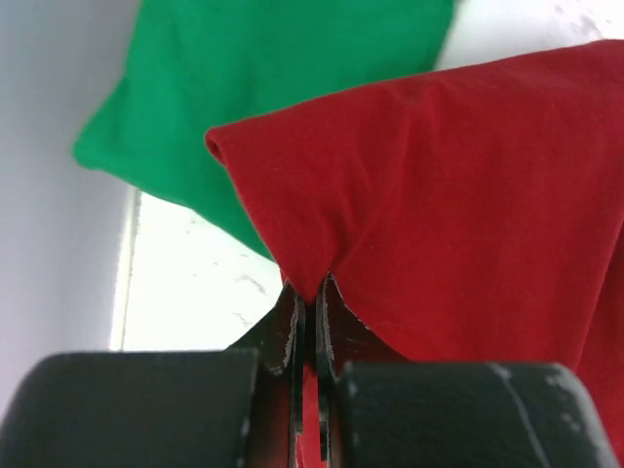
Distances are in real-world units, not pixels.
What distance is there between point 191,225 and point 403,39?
0.628ft

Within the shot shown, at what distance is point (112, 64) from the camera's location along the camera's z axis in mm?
292

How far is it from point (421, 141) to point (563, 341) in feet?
0.404

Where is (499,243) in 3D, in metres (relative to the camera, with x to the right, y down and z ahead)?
(0.088, 0.004, 0.184)

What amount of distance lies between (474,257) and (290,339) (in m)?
0.127

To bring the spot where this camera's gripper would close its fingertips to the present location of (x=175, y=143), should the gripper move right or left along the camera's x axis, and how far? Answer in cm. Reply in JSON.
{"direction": "left", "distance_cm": 8.9}

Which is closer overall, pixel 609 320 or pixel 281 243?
pixel 281 243

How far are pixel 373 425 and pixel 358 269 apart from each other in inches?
5.26

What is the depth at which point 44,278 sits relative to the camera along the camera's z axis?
275mm

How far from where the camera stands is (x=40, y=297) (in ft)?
0.902

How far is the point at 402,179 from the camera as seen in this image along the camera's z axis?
17.1 cm

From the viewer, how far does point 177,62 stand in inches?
9.64

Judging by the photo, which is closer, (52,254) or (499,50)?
(499,50)

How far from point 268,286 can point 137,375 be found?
0.242 meters

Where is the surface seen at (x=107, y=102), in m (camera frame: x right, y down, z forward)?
(-0.139, -0.088, 0.252)

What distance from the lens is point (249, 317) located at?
278 mm

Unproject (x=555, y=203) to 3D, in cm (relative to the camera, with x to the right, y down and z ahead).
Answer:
(11.8, -1.6, 18.8)

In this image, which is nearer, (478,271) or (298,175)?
(298,175)

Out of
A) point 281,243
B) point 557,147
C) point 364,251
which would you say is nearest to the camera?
point 281,243

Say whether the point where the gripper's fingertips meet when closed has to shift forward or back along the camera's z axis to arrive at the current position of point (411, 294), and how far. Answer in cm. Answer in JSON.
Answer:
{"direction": "forward", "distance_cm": 2.4}

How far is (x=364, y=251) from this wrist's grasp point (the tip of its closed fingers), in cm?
2.9

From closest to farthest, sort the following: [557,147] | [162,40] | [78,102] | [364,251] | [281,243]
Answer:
[281,243] → [364,251] → [557,147] → [162,40] → [78,102]

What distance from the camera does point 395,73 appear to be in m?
0.224

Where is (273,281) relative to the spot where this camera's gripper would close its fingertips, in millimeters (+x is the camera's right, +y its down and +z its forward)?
(-29, 14, 122)

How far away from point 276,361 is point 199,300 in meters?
0.235

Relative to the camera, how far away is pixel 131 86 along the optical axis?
251mm

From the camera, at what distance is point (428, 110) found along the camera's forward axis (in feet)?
0.571
